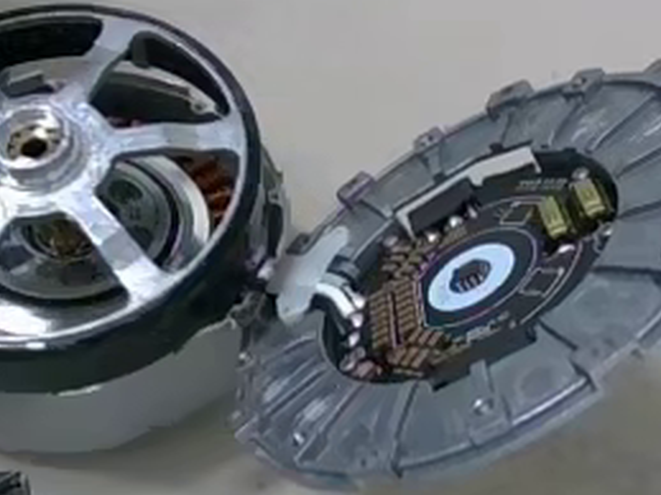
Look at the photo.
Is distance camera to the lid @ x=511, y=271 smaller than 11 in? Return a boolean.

true

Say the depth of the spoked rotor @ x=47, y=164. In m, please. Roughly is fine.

0.18 m

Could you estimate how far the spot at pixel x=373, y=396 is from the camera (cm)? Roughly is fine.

15 cm

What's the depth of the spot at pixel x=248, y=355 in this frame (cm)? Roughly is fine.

18 cm

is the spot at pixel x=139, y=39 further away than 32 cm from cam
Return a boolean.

false

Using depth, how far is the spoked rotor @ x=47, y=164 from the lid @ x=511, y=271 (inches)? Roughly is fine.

3 in

